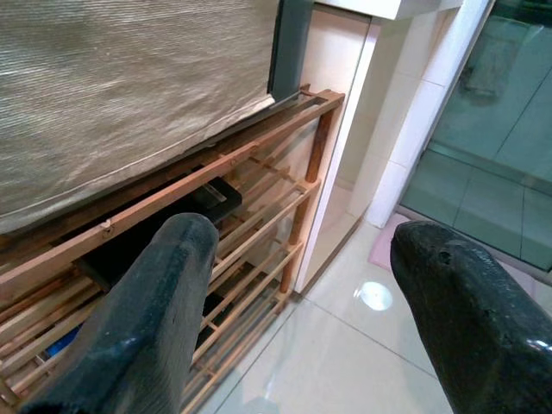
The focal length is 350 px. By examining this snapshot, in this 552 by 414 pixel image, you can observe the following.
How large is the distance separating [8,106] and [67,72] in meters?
0.040

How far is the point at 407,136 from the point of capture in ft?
3.673

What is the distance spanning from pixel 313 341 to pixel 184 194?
0.719 meters

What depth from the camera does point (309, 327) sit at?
95.1 cm

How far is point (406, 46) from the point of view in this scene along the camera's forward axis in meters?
0.714

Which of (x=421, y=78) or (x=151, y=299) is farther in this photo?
(x=421, y=78)

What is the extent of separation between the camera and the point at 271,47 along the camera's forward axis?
39.5cm

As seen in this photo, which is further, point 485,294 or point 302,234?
point 302,234

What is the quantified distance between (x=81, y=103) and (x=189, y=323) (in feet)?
0.704

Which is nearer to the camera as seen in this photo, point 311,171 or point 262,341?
point 311,171

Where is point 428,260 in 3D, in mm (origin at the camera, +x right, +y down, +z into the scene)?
(35, 14, 80)

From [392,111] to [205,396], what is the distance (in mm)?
824

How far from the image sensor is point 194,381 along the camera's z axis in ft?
2.522

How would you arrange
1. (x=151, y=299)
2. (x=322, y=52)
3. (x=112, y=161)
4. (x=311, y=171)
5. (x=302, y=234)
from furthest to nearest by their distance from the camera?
(x=302, y=234)
(x=311, y=171)
(x=322, y=52)
(x=112, y=161)
(x=151, y=299)

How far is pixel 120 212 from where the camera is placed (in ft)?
0.987

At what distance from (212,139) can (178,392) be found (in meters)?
0.326

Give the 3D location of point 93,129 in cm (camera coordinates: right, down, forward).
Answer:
(-13.3, -5.1, 25.0)

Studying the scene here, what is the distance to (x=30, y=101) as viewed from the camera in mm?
208

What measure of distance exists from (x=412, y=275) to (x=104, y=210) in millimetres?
275

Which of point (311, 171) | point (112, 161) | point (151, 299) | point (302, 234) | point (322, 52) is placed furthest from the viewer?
point (302, 234)

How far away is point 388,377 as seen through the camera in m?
0.887

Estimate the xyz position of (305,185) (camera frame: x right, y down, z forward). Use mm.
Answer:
(61, -31, 716)

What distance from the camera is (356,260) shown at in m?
1.137
